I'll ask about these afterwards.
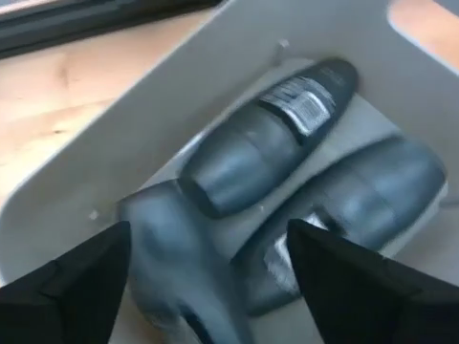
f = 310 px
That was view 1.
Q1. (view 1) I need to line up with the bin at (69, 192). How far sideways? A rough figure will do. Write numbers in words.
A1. six centimetres left

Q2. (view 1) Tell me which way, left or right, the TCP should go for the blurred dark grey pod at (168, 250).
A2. left

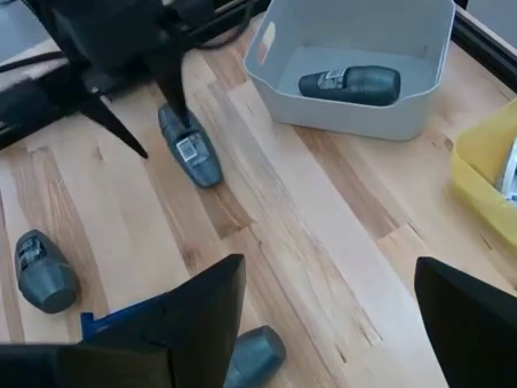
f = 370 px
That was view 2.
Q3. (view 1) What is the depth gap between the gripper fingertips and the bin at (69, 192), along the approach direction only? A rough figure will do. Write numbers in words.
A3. two centimetres

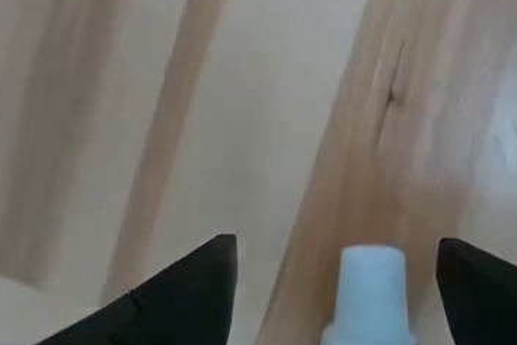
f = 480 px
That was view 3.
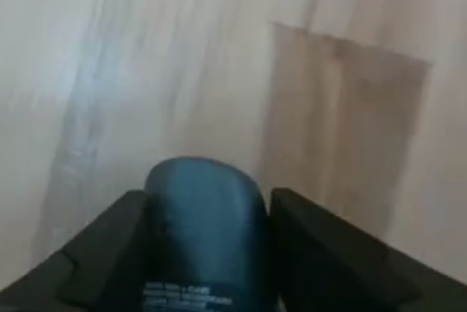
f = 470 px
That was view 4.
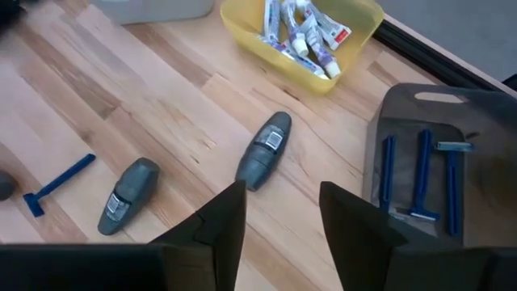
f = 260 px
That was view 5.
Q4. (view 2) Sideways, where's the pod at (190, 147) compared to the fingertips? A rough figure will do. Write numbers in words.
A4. thirteen centimetres left

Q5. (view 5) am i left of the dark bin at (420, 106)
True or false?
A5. true

